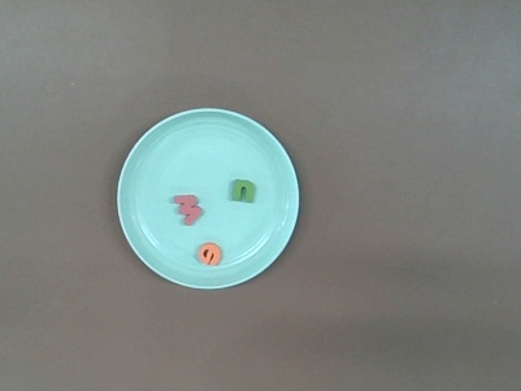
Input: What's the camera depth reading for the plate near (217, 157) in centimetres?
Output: roughly 55.7 cm
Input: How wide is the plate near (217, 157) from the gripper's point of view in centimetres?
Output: roughly 19.7 cm
